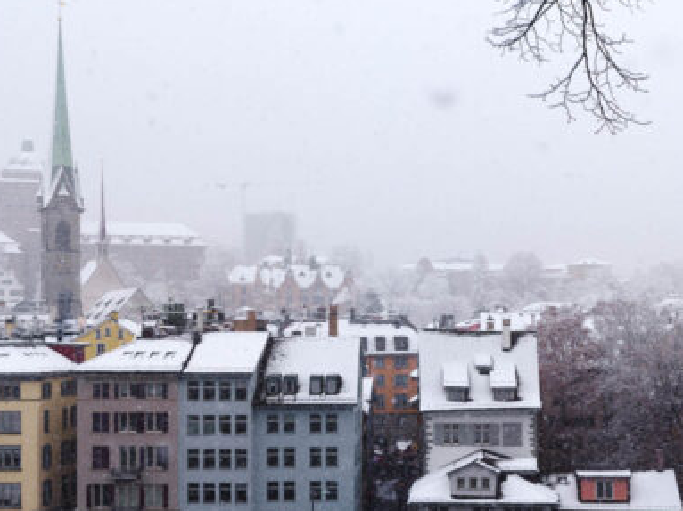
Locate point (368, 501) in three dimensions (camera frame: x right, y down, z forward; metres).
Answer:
(1.01, 9.30, 57.25)

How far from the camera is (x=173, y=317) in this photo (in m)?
62.7

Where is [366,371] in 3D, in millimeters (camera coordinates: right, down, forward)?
(1207, 5625, 73486)

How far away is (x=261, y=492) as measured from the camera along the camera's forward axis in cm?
5073

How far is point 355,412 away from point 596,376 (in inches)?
678

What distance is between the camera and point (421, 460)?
5192cm

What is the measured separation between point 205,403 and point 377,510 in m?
10.5

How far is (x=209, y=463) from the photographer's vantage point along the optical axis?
5071 cm

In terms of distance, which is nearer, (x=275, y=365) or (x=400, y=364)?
(x=275, y=365)

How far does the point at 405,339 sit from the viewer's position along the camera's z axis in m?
79.2

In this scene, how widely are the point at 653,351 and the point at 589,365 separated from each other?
446 cm

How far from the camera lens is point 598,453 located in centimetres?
6239

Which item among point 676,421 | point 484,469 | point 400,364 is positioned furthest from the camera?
point 400,364

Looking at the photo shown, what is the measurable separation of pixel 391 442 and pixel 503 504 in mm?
24680

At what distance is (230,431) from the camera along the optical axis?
5059 centimetres

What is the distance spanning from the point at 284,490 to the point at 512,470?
7.66 m

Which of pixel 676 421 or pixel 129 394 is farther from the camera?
pixel 676 421

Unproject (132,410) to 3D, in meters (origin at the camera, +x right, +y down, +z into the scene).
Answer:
(-7.00, 5.20, 50.70)

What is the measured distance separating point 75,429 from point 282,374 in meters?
8.18

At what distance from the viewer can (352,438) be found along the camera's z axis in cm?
5023

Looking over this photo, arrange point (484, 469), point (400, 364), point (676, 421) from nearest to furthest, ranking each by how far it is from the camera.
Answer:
1. point (484, 469)
2. point (676, 421)
3. point (400, 364)

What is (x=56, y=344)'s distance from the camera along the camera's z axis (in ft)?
191

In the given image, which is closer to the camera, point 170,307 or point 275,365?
point 275,365
